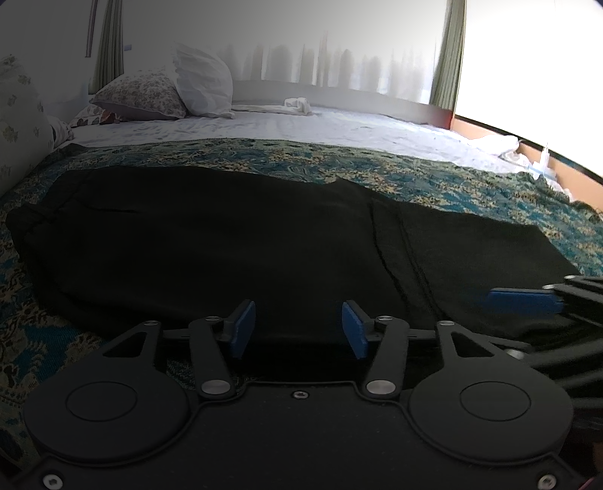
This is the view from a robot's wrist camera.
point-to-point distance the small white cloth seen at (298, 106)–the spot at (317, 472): 134 cm
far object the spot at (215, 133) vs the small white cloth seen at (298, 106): The small white cloth seen at (298, 106)
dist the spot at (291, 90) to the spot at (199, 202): 154 cm
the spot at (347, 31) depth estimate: 138 cm
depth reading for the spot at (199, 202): 25 cm
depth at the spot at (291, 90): 153 cm
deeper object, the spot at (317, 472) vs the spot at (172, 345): The spot at (172, 345)
